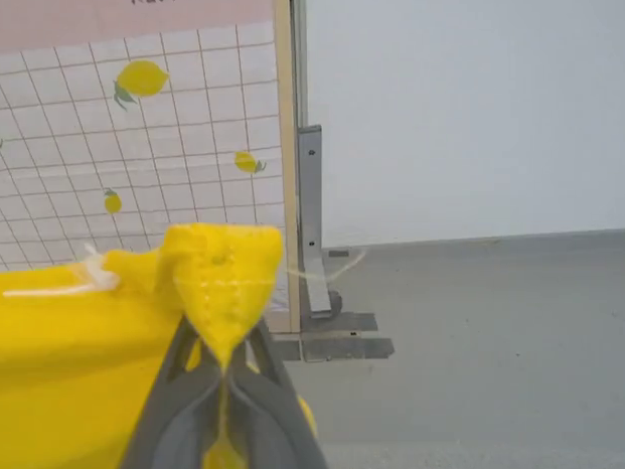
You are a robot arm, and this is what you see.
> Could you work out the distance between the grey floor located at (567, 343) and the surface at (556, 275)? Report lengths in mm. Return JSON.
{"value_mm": 191}
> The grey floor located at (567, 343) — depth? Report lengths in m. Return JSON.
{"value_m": 1.028}
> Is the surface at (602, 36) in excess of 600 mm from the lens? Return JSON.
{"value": true}
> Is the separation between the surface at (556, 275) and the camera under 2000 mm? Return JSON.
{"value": true}
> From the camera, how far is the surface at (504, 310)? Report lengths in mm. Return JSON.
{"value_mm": 1095}
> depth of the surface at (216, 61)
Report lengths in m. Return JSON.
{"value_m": 0.681}
